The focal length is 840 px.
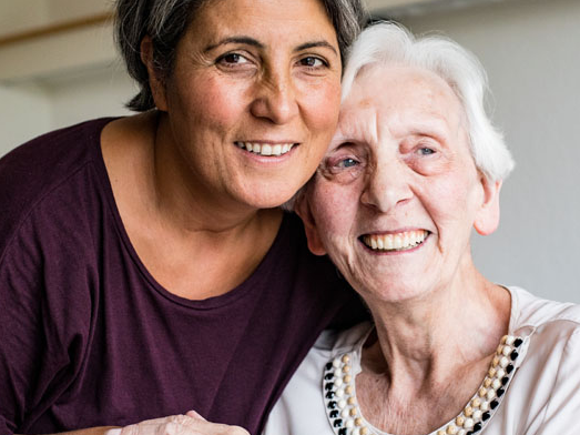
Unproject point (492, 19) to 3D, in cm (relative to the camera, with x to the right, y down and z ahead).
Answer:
(77, -75, 321)

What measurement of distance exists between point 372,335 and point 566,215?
1.60 metres

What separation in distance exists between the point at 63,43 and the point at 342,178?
2.96 m

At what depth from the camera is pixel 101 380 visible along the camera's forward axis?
1.45 meters

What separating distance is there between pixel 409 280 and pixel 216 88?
452mm

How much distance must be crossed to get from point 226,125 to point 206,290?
354 millimetres

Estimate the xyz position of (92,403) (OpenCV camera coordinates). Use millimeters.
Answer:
(-345, 325, 1463)

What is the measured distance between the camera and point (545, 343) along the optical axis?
1.34 m

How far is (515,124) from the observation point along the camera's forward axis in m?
3.15

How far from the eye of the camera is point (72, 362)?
142 centimetres

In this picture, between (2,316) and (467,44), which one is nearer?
(2,316)

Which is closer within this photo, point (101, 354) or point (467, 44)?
point (101, 354)

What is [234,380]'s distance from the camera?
1593 millimetres

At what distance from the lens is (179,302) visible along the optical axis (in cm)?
151

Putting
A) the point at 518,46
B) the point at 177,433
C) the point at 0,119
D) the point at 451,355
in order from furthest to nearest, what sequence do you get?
the point at 0,119 → the point at 518,46 → the point at 451,355 → the point at 177,433

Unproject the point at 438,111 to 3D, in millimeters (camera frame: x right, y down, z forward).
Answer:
(256, -183, 1465)

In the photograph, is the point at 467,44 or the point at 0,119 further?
the point at 0,119

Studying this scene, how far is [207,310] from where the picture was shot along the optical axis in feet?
5.08

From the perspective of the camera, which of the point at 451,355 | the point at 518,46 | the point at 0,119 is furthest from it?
the point at 0,119

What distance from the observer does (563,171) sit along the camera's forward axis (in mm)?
3059

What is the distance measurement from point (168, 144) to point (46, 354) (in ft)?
1.40

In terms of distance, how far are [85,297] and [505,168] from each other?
0.78 meters

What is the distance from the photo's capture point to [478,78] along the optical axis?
5.01 ft
